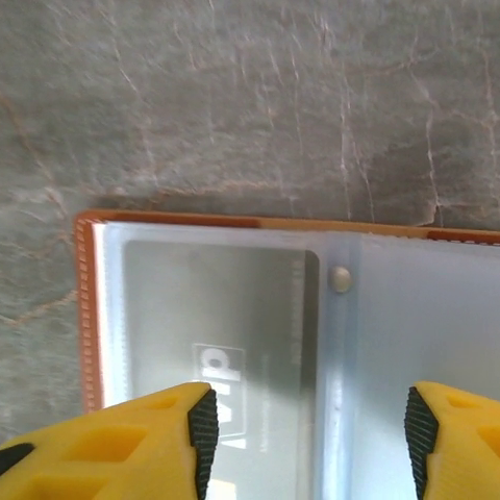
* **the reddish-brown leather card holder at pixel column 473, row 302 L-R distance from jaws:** Right by 0.040 meters.
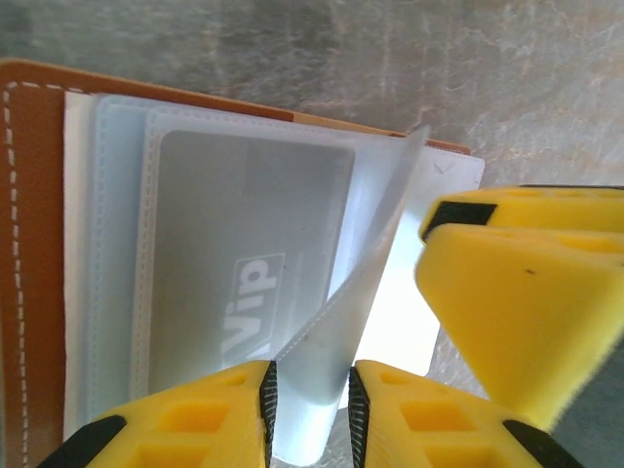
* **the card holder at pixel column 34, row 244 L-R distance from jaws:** Left by 0.049 meters.
